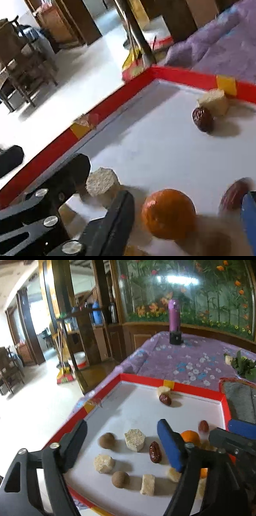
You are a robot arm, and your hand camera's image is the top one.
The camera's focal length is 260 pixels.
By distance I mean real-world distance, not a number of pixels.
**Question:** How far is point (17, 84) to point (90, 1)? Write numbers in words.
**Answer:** eight feet

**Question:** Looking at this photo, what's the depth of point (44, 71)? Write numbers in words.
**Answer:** eleven feet

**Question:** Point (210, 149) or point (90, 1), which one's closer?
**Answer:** point (210, 149)

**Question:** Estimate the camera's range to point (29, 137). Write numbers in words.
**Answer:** eight feet

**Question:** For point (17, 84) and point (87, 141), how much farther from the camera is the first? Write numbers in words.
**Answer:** nine feet

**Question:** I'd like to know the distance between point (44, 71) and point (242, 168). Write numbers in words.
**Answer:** eleven feet

